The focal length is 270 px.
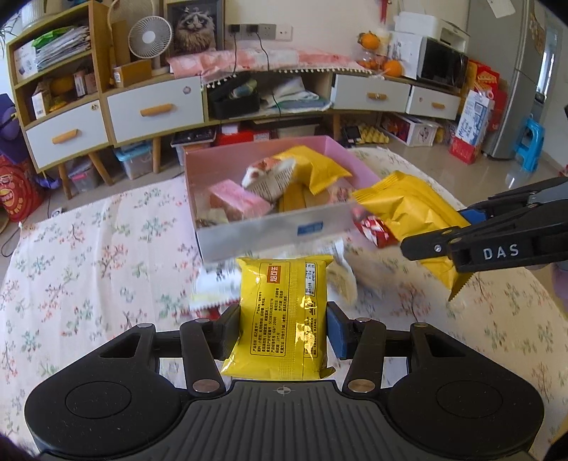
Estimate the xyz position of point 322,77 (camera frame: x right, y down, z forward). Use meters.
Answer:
(0.168, -0.756, 1.017)

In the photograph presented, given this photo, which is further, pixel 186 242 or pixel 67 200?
pixel 67 200

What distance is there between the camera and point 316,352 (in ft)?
0.41

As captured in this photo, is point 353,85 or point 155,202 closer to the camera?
point 155,202

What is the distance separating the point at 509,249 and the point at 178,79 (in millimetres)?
1031

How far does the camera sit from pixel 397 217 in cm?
18.0

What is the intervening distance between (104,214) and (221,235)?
228 mm

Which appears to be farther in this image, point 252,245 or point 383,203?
point 252,245

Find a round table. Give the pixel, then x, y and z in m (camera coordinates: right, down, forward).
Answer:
[89, 255], at (-0.261, 0.014, 0.282)

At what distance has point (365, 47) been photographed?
3.554ft

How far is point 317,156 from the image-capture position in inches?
14.73

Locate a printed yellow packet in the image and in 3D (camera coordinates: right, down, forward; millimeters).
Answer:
(284, 305), at (0, 31, 137)

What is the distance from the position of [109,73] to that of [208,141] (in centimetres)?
52.9

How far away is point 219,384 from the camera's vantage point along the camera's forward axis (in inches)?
2.40

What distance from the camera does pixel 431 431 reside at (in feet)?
0.13

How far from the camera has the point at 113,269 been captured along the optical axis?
0.27m

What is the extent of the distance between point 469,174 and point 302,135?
1010 millimetres

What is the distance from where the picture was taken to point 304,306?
0.446 feet

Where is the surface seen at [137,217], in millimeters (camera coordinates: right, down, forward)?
(-213, -40, 338)
